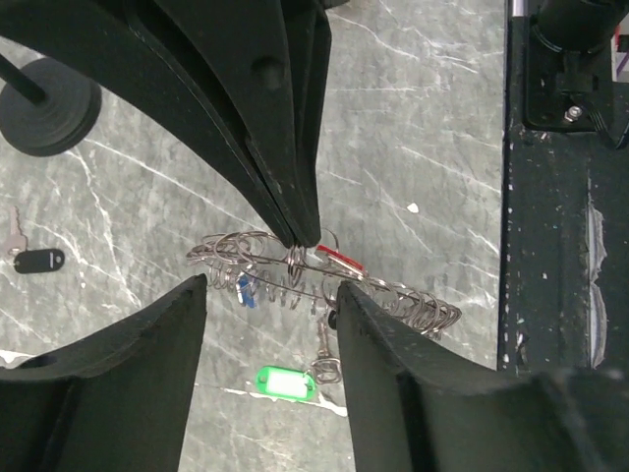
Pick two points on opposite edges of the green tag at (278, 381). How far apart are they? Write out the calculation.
True span ≈ 5.1 cm
Edges: (255, 377), (317, 390)
Span in pixels = √((317 − 255)² + (390 − 377)²) = 63 px
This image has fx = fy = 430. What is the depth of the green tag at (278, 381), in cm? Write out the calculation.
Distance from the camera = focal length × true span / span in pixels = 430 × 5.1 / 63 = 34.8 cm
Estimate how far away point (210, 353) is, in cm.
35.9
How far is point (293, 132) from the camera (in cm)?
11.6
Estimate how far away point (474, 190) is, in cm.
36.5
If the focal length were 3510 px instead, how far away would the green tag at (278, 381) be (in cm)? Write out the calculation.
Distance from the camera = focal length × true span / span in pixels = 3510 × 5.1 / 63 = 284.1 cm
